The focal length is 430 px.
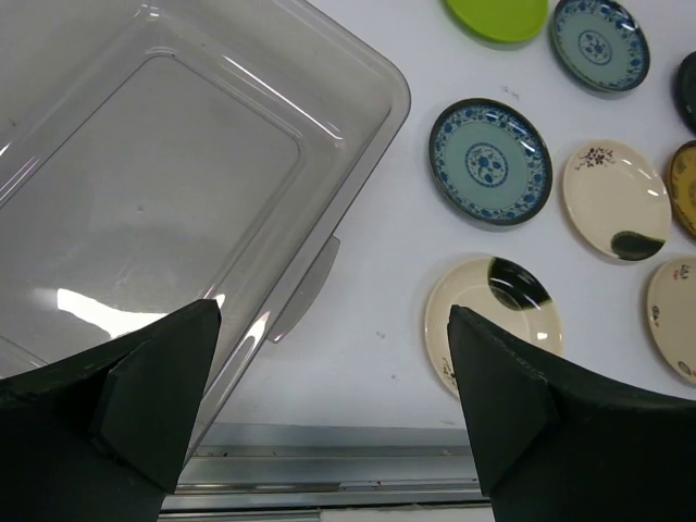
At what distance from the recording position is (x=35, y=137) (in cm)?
36.4

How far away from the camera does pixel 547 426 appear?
74mm

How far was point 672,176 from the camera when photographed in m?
0.537

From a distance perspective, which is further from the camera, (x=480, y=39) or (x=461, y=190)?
(x=480, y=39)

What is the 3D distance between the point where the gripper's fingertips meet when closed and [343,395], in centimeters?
25.2

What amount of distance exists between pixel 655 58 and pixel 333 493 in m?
0.694

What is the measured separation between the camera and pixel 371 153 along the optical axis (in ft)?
1.136

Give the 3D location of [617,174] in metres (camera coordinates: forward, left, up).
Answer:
(0.522, -0.332, 0.112)

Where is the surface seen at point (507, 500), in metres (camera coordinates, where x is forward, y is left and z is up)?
(0.093, -0.035, -0.052)

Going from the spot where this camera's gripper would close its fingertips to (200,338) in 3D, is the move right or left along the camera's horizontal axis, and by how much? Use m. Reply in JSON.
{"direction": "left", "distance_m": 0.040}

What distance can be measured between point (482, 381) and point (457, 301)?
32.7 cm

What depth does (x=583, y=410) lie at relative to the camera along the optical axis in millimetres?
63

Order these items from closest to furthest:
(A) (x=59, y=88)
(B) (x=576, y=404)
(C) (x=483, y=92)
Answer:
1. (B) (x=576, y=404)
2. (A) (x=59, y=88)
3. (C) (x=483, y=92)

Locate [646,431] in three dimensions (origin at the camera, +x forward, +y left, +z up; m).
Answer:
(0.050, -0.035, -0.020)

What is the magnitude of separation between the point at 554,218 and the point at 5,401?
515 mm

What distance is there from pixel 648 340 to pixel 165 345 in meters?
0.538

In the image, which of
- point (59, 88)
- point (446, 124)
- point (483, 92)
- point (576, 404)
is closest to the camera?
point (576, 404)

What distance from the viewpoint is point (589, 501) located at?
66 millimetres

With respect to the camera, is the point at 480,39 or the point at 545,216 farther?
the point at 480,39

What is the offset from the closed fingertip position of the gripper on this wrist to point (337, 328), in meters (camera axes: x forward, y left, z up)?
(0.244, 0.003, -0.042)

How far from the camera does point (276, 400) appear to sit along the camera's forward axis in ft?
1.202

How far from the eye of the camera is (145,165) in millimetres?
383

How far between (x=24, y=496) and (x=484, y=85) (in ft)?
1.793

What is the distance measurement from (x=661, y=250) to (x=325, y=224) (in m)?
0.443

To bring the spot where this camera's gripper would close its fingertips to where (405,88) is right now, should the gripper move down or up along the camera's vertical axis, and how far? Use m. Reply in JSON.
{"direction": "up", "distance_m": 0.168}

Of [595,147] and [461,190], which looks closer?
[461,190]

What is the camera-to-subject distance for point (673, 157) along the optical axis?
536 millimetres
